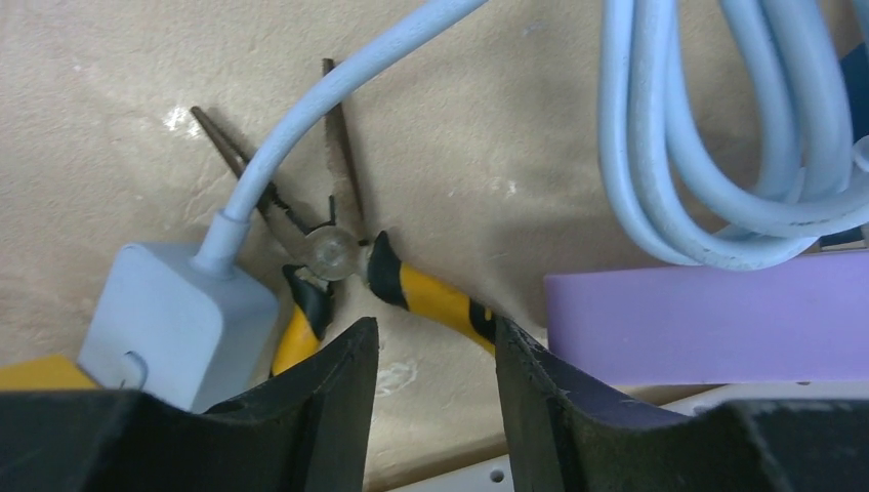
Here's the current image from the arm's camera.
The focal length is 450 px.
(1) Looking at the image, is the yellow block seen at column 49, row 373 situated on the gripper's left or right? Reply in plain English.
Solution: Aligning the TCP with the yellow block seen at column 49, row 373 requires a shift to the left.
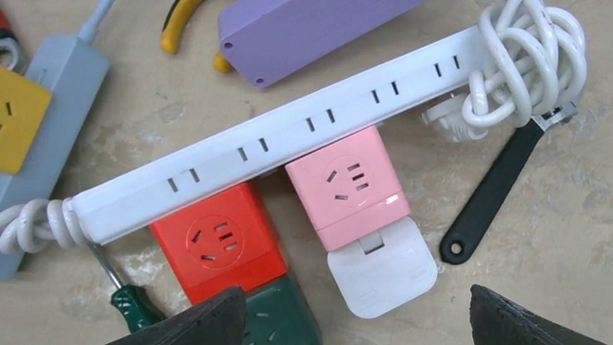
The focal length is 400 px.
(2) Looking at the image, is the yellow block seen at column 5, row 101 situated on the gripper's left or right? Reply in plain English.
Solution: Aligning the TCP with the yellow block seen at column 5, row 101 requires a shift to the left.
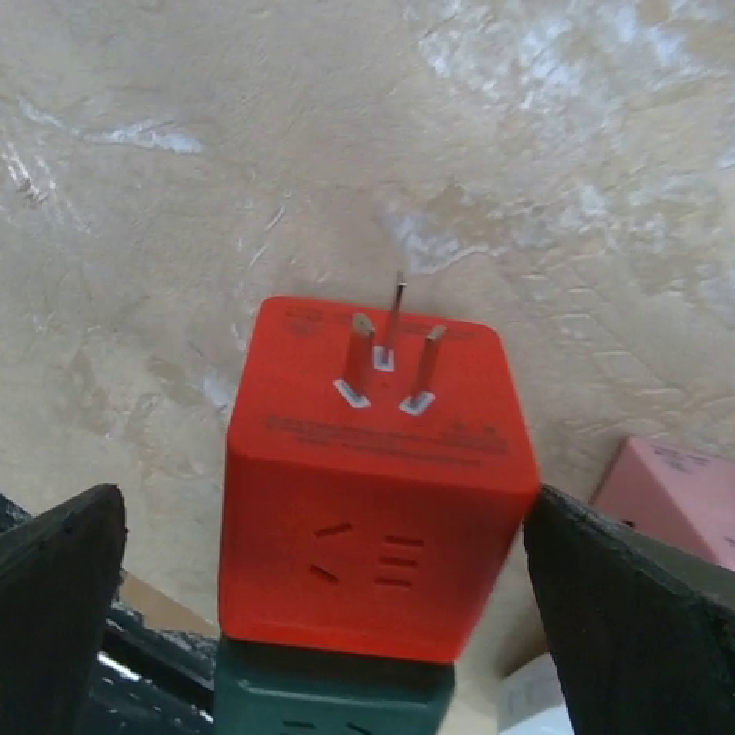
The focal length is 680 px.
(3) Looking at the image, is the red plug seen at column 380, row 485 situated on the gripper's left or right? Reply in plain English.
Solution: Aligning the TCP with the red plug seen at column 380, row 485 requires a shift to the right.
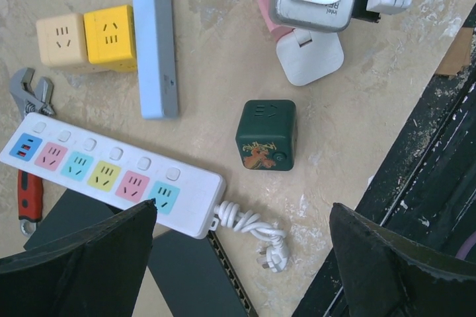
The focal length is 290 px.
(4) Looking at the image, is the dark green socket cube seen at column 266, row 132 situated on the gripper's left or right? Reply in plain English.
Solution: Aligning the TCP with the dark green socket cube seen at column 266, row 132 requires a shift to the right.
